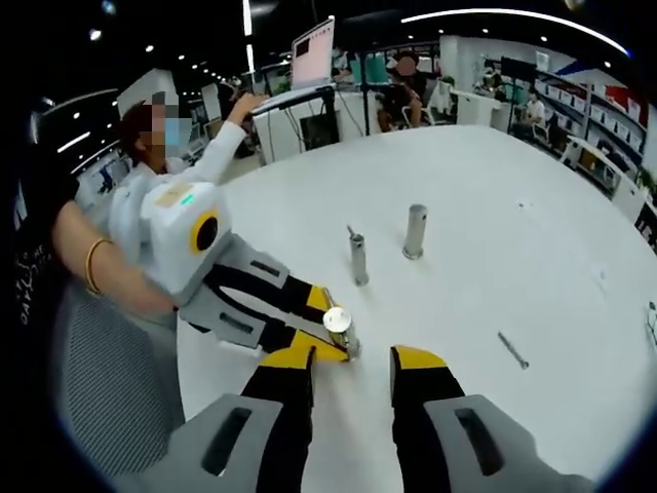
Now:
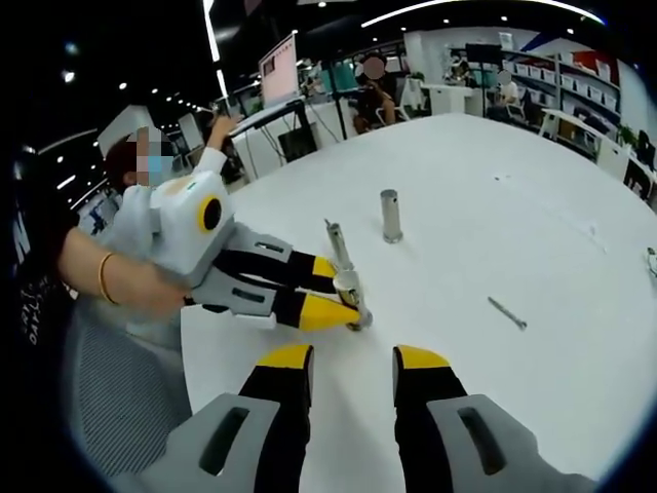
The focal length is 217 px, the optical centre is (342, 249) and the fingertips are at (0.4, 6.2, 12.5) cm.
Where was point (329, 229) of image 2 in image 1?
[352, 240]
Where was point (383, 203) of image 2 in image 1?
[410, 218]
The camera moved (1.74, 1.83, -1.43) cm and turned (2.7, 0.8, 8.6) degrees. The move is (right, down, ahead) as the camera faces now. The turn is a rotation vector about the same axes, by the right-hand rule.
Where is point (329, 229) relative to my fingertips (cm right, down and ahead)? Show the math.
Match in image 1: (352, 240)
Lens distortion: small
With the camera's turn undone = (352, 240) rotated by (-2.7, -0.8, -8.6) degrees = (348, 249)
Parallax in y = 249 − 229 = 20 px
Pixels from centre = 249 − 249 = 0 px
Depth = (focal length × move down − pixels from centre × move ahead) ÷ parallax = (217 × 1.83 − 0 × (-1.43)) ÷ 20 = (397.11 − 0) ÷ 20 = 397.11 ÷ 20 = 19.9 cm
Right of the camera = (x − centre x) × depth ÷ focal length = (329 − 342) × 19.9 ÷ 217 = -1.2 cm
Down from the camera = (y − centre y) × depth ÷ focal length = (229 − 249) × 19.9 ÷ 217 = -1.8 cm
Offset = (right, down, depth) − fingertips = (-1.2, -1.8, 19.9) − (0.4, 6.2, 12.5) = (-1.6, -8.0, 7.4) cm
Would the fingertips close on that exact spot? no
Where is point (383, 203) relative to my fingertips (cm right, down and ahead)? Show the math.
Match in image 1: (410, 218)
Lens distortion: too large to triangulate
Depth by eye ≈ 23.4 cm
Right of the camera ≈ 4.5 cm
Down from the camera ≈ -5.1 cm
Offset = (right, down, depth) − fingertips = (4.5, -5.1, 23.4) − (0.4, 6.2, 12.5) = (4.1, -11.3, 10.9) cm
Would the fingertips close on that exact spot? no
